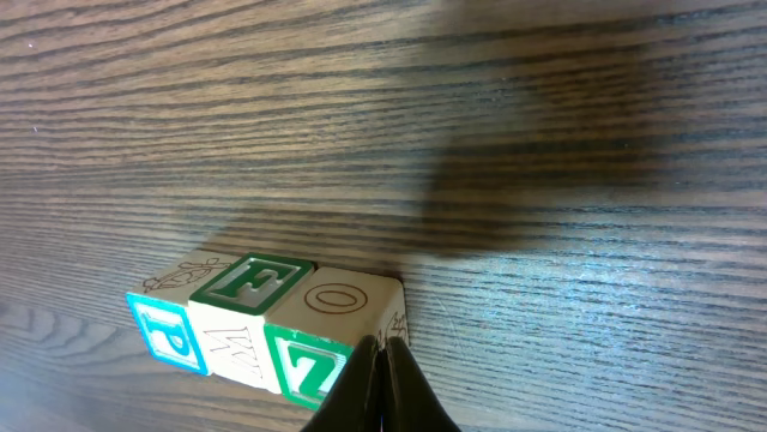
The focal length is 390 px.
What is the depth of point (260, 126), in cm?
11.6
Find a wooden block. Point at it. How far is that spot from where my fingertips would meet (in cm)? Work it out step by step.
Where the fingertips would meet: at (379, 357), depth ≈ 9.5 cm
Wooden block: at (158, 299), depth ≈ 12.1 cm
Forward = object depth - fingertip depth = 12.1 - 9.5 = 2.6 cm
Right of the fingertips ≈ -6.9 cm
Down from the fingertips ≈ -0.8 cm
Total distance = √(forward² + right² + down²) = √(2.6² + (-6.9)² + (-0.8)²) = 7.4 cm
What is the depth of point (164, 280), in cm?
13.2
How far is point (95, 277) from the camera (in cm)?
19.6
